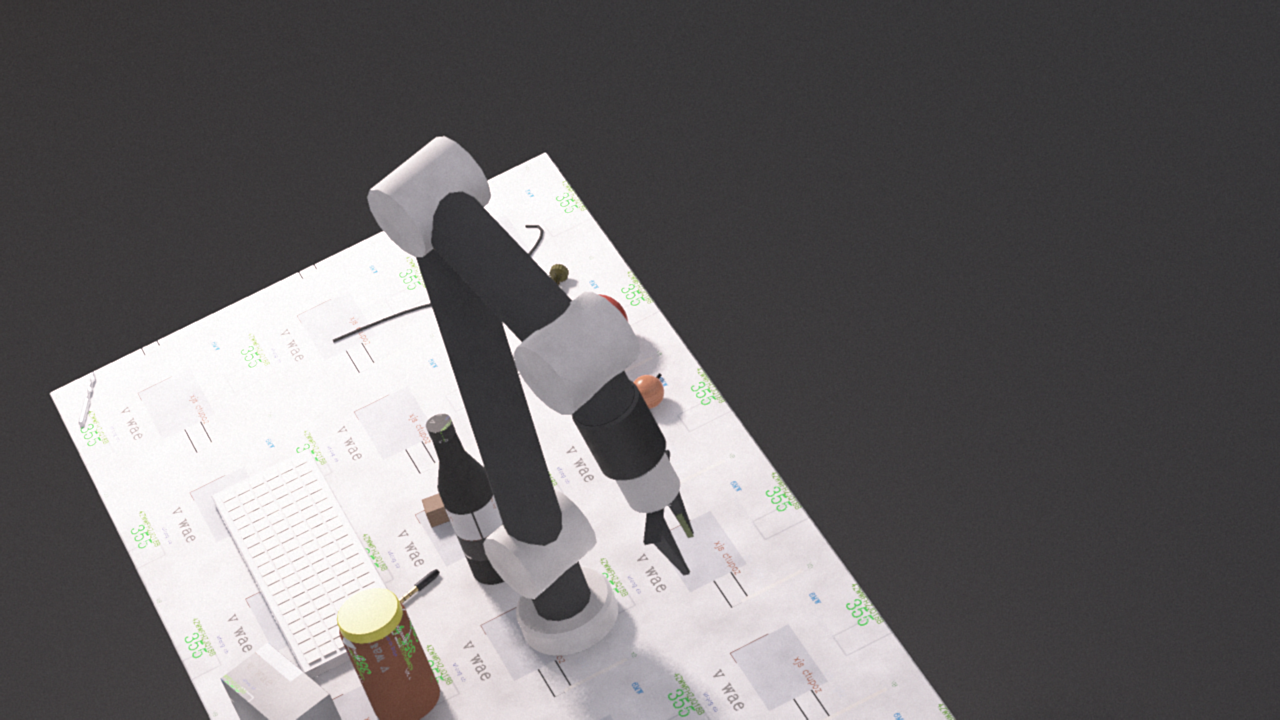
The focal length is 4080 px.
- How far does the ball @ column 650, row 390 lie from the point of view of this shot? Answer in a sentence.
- Seen from the camera, the ball @ column 650, row 390 lies at a depth of 4.78 m.
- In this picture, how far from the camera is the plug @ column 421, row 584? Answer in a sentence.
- The scene depth at the plug @ column 421, row 584 is 4.67 m.
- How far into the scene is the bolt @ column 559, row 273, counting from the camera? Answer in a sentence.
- The camera is separated from the bolt @ column 559, row 273 by 5.01 m.
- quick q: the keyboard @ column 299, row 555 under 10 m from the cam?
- Yes
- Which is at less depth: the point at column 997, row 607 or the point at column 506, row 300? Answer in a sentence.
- Of the point at column 997, row 607 and the point at column 506, row 300, the lower depth value goes to the point at column 506, row 300.
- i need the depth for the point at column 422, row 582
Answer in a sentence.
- From the viewpoint of this photo, the point at column 422, row 582 is 4.68 m away.
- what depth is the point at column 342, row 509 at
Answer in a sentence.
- The picture puts the point at column 342, row 509 at a depth of 4.80 m.
